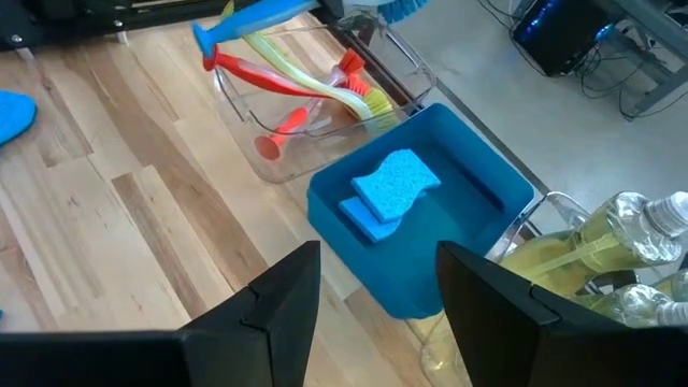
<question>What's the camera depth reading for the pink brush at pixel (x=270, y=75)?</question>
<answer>37.7 cm</answer>
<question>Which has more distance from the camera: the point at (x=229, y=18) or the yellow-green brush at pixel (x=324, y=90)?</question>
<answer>the yellow-green brush at pixel (x=324, y=90)</answer>
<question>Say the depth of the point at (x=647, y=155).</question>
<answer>225.6 cm</answer>
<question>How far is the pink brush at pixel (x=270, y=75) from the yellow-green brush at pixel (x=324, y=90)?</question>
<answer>7.7 cm</answer>
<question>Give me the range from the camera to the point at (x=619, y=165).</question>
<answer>211.3 cm</answer>
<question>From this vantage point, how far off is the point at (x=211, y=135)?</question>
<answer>43.3 cm</answer>
